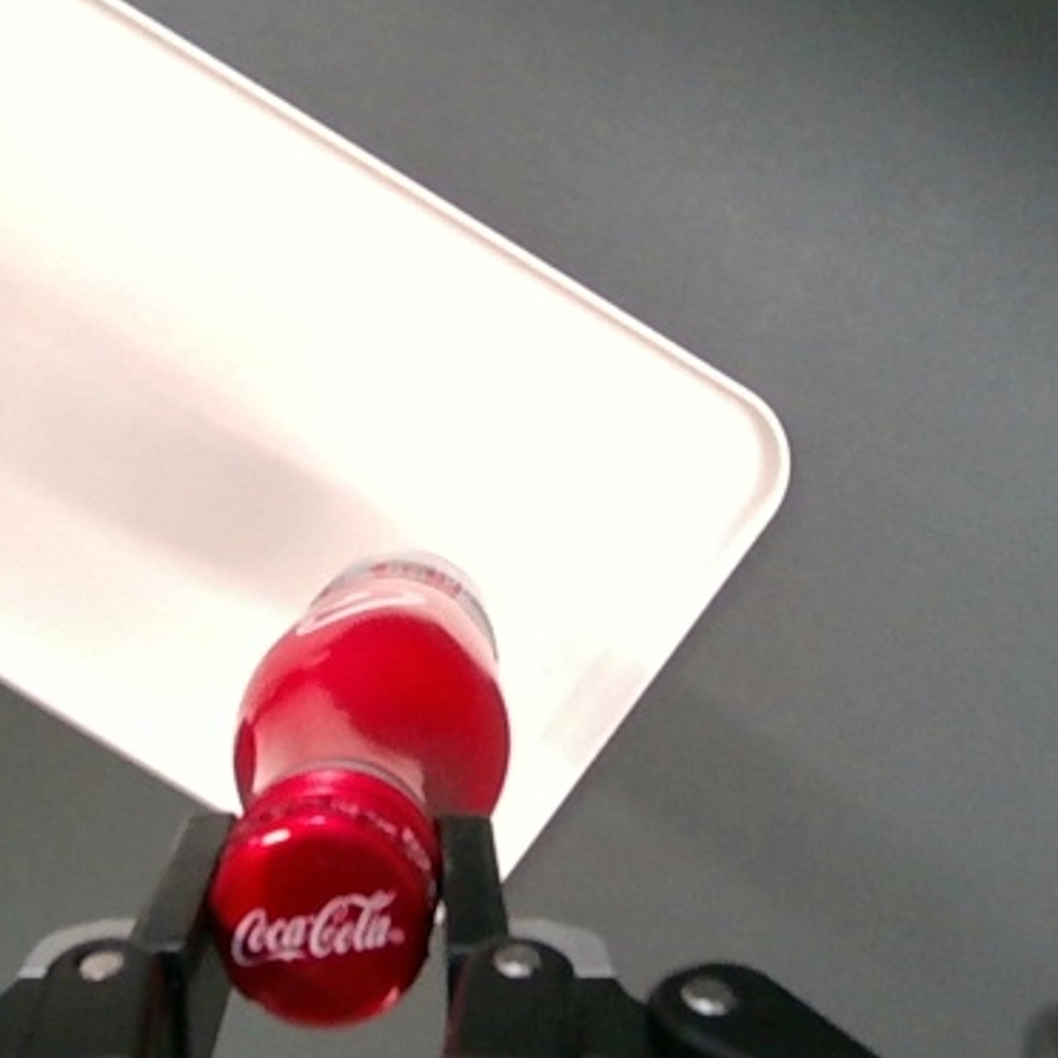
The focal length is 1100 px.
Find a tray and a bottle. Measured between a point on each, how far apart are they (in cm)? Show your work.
Tray: pixel (124, 355), depth ≈ 41.5 cm
Bottle: pixel (343, 768), depth ≈ 13.5 cm
Gap across the image ≈ 12.9 cm
Depth gap = 41.5 - 13.5 = 28.0 cm
Distance = √(gap across the image² + depth gap²) = √(12.9² + 28.0²) = 30.8 cm
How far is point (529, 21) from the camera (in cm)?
37.1
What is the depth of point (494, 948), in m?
0.111
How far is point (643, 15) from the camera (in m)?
0.368
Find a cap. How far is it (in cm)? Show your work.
Location: (326, 879)
Edge pixels: (325, 768), (325, 1025)
Size in pixels = 1025 - 768 = 257 px
Actual size ≈ 2.9 cm
Distance = focal length · actual size / size in pixels = 1100 · 2.9 / 257 = 12.4 cm
